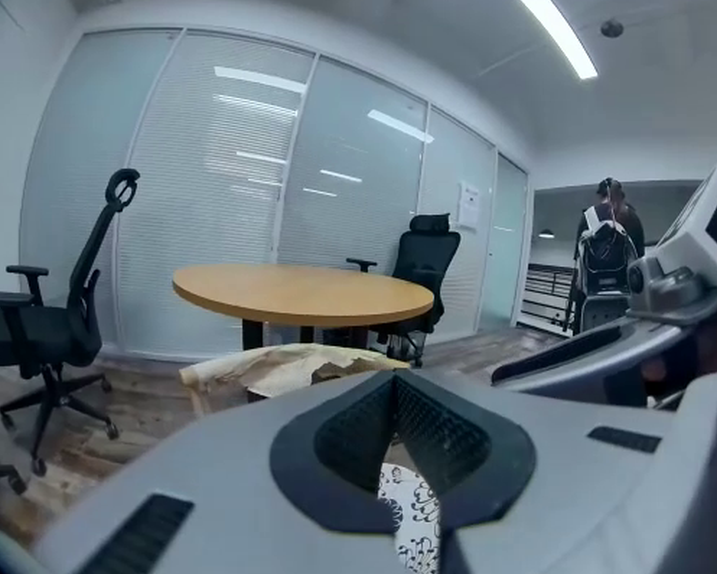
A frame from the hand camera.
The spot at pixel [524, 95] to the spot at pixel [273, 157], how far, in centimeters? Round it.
357 centimeters.
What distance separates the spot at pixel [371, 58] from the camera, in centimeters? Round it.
127 centimeters.
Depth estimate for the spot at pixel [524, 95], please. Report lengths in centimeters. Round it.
186 centimeters.
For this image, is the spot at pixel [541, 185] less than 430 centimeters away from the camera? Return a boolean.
True
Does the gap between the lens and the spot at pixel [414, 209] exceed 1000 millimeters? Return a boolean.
True
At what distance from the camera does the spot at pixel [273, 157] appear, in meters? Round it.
1.25 meters.
